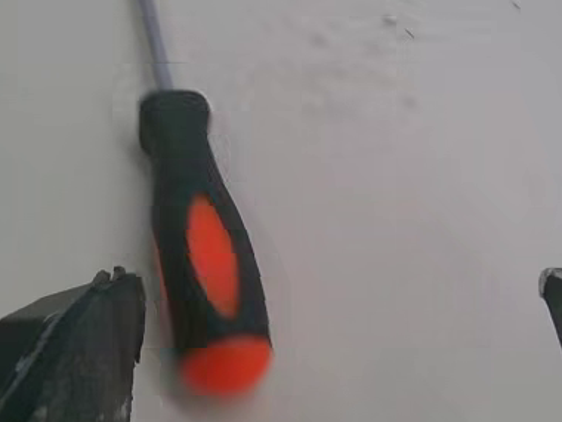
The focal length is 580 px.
### Find the distance between the screwdriver at x=197, y=259 and the camera.
Roughly 150 millimeters.

### dist point x=261, y=190 to the screwdriver at x=197, y=259?
Roughly 35 millimeters.

### From this vantage point, how far off is point x=394, y=83?
Roughly 227 millimeters.

### How much distance separates the camera from point x=261, y=190?
Roughly 175 millimeters.

